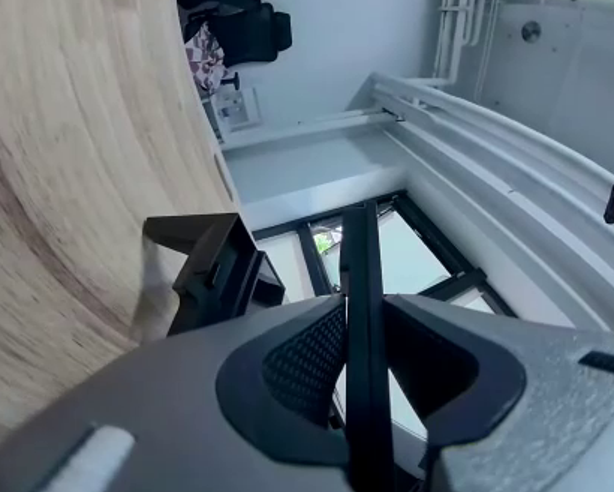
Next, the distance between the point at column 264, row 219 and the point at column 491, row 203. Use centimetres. 156.5 cm
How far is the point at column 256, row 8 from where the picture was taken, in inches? 49.0 in
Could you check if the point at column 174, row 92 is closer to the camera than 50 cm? yes
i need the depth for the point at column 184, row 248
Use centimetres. 18.3 cm
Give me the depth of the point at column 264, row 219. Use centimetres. 168.1 cm
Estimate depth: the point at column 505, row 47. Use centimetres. 112.7 cm
